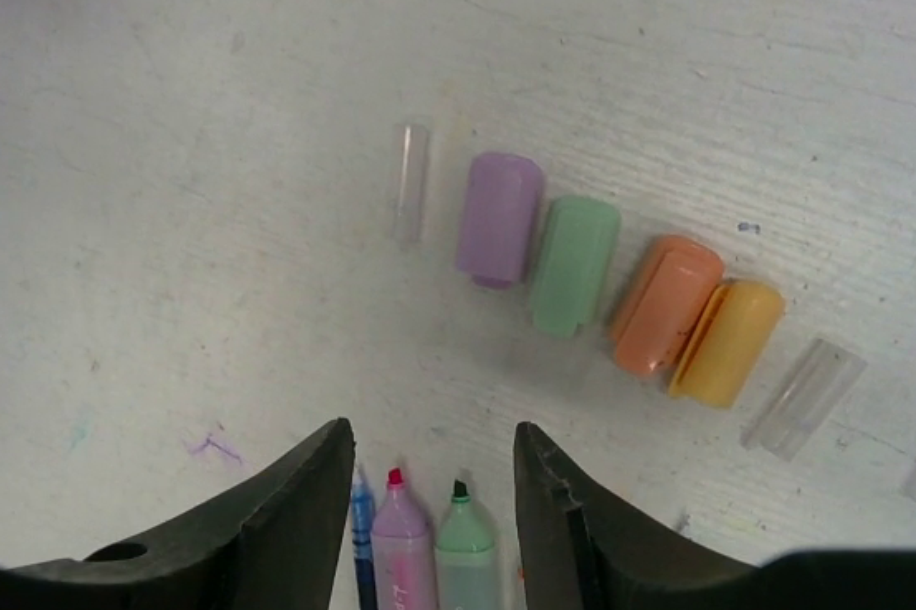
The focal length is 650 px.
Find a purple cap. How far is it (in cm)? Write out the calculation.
Pixel: (503, 192)
Edge pixels: (463, 215), (533, 225)
Apparent size = √((533 - 463)² + (225 - 215)²) = 71 px
Physical size ≈ 2.3 cm
Depth = focal length × physical size / apparent size = 650 × 2.3 / 71 = 21.1 cm
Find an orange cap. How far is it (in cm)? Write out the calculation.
Pixel: (680, 273)
Edge pixels: (628, 370), (696, 244)
Apparent size = √((696 - 628)² + (370 - 244)²) = 143 px
Physical size ≈ 4.5 cm
Depth = focal length × physical size / apparent size = 650 × 4.5 / 143 = 20.5 cm
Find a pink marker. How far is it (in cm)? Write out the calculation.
Pixel: (404, 564)
Edge pixels: (380, 594), (436, 589)
Apparent size = √((436 - 380)² + (594 - 589)²) = 56 px
Physical size ≈ 2.2 cm
Depth = focal length × physical size / apparent size = 650 × 2.2 / 56 = 25.5 cm
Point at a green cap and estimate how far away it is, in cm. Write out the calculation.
Pixel: (581, 223)
Edge pixels: (555, 334), (589, 199)
Apparent size = √((589 - 555)² + (334 - 199)²) = 139 px
Physical size ≈ 4.4 cm
Depth = focal length × physical size / apparent size = 650 × 4.4 / 139 = 20.6 cm
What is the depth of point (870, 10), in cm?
18.9
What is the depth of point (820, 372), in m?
0.210
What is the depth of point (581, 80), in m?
0.213
